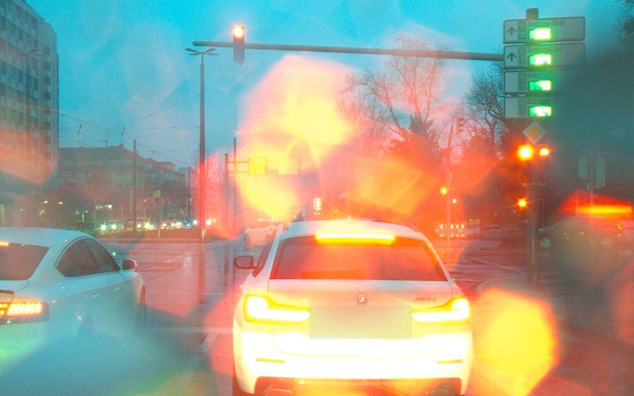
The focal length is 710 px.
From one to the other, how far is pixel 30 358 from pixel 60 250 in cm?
118

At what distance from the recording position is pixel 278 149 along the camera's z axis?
6929 centimetres

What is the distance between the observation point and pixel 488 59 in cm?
1657

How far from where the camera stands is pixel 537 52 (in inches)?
646

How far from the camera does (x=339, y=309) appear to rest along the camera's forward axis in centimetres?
485

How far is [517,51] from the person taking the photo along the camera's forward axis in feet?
54.0

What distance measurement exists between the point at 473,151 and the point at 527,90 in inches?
70.3

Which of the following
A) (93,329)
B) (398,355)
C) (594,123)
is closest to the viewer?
(398,355)

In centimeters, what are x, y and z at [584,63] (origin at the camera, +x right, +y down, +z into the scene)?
(605, -292, 1625)

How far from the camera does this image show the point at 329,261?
4877 millimetres

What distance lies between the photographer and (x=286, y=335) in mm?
4824

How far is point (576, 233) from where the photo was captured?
109ft

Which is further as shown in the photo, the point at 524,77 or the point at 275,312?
the point at 524,77

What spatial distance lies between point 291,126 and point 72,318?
6419cm

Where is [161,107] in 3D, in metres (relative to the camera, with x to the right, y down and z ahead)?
(-10.58, -5.86, 48.22)

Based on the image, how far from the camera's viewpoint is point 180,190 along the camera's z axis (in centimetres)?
4873

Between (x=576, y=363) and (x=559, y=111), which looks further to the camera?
(x=559, y=111)

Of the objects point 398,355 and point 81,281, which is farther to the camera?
point 81,281

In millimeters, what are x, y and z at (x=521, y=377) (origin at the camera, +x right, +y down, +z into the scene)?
(1357, 1137, 4700)

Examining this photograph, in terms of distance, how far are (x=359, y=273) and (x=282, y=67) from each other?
64.9 meters

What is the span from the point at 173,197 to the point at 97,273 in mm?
43288

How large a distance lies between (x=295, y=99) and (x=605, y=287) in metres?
54.8

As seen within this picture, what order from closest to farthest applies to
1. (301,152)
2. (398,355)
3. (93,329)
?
(398,355), (93,329), (301,152)
